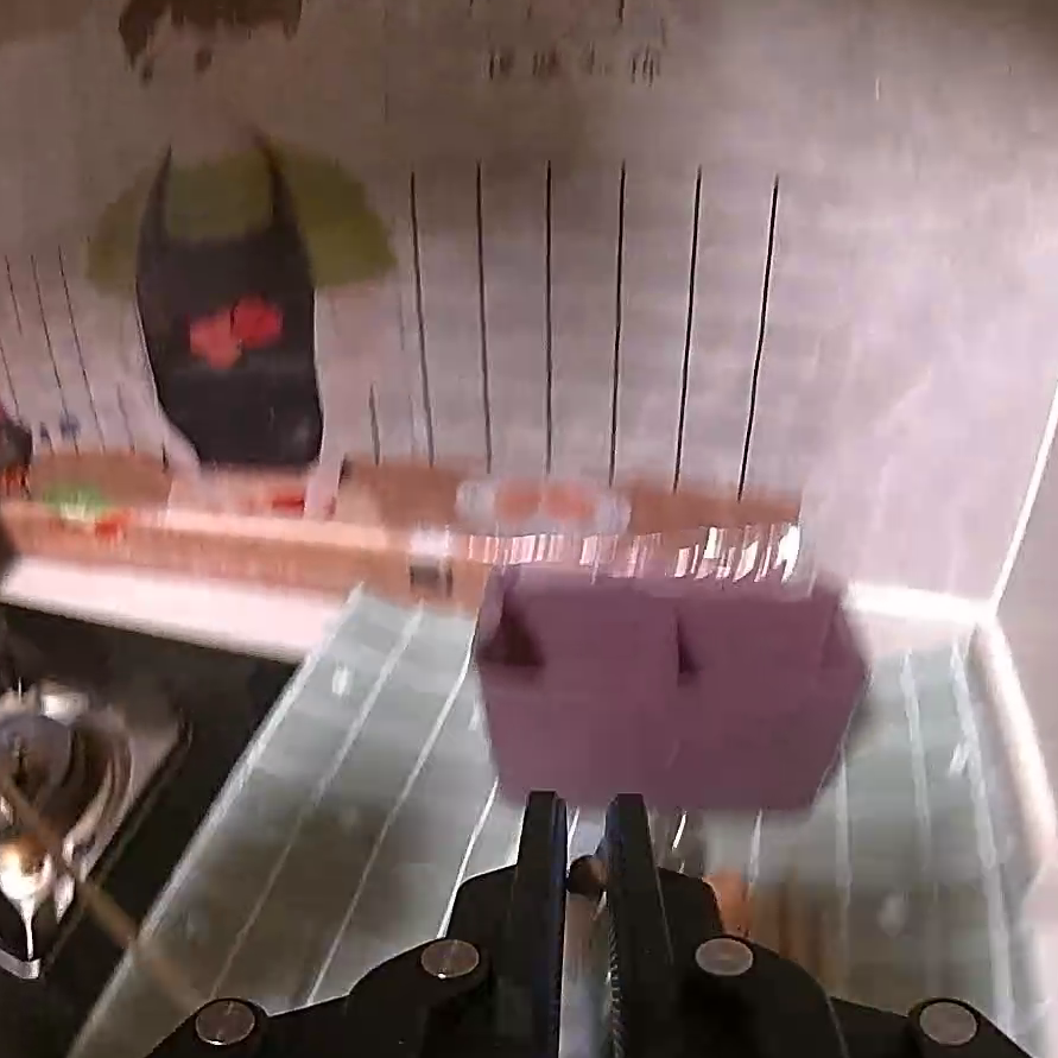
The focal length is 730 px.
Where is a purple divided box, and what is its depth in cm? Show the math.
Pixel: (684, 695)
Edge pixels: (480, 680), (857, 705)
Size in pixels = sqrt((857 - 480)^2 + (705 - 680)^2) = 378 px
Real size ≈ 17.7 cm
Depth = focal length * real size / size in pixels = 730 * 17.7 / 378 = 34.2 cm
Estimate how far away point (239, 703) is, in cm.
44.2
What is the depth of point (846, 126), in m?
0.29
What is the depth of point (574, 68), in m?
0.30
